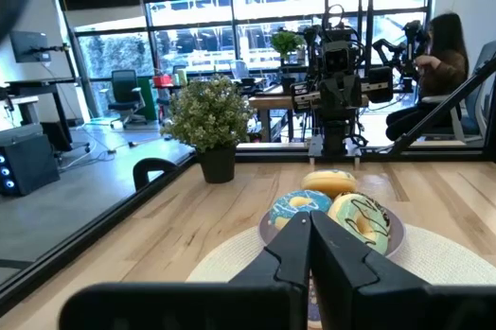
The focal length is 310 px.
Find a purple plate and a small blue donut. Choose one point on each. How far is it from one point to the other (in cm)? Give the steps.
Purple plate: at (267, 231), depth: about 41.6 cm
Small blue donut: at (303, 199), depth: about 41.5 cm
Gap in the image plane: about 6.4 cm
Depth gap = 41.6 - 41.5 = 0.1 cm
Total distance = sqrt(gap in the image plane^2 + depth gap^2) = sqrt(6.4^2 + 0.1^2) = 6.4 cm
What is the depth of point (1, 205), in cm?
256.5
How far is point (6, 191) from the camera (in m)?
2.76
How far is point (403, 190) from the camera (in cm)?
58.1
